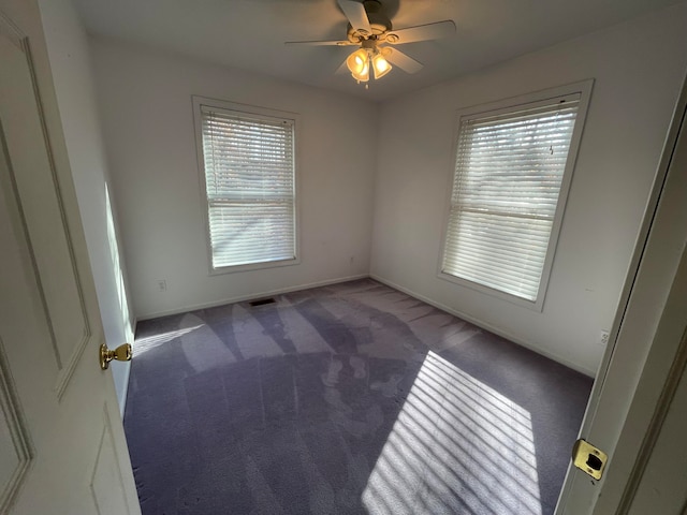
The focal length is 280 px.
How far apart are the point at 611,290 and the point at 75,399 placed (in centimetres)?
294

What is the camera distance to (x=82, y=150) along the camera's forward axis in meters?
1.62

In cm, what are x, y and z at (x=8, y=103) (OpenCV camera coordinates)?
(-55, -25, 46)

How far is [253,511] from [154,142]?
2897 millimetres

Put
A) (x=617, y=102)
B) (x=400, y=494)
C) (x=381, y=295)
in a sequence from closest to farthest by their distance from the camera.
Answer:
(x=400, y=494)
(x=617, y=102)
(x=381, y=295)

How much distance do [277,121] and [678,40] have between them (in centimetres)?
310

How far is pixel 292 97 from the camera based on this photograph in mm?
3125

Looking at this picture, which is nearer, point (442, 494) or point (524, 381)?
point (442, 494)

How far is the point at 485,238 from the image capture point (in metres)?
2.80

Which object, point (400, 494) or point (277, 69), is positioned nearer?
point (400, 494)

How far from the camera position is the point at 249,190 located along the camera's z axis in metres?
3.14

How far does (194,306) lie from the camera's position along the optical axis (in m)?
3.09

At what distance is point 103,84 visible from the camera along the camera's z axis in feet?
7.59

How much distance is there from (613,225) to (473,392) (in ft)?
5.15

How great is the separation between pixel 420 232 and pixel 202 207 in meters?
2.50

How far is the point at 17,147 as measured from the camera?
47cm

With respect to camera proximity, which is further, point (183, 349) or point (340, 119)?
point (340, 119)

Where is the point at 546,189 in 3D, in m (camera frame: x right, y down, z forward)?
(1.69, -0.57, 2.31)

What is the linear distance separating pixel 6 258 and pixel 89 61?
8.99ft

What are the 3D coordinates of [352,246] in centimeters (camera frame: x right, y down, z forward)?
(13, -17, 411)

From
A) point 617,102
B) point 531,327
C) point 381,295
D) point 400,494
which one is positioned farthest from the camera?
point 381,295

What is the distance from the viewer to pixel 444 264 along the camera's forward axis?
10.6 ft

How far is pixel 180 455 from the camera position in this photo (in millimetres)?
1475
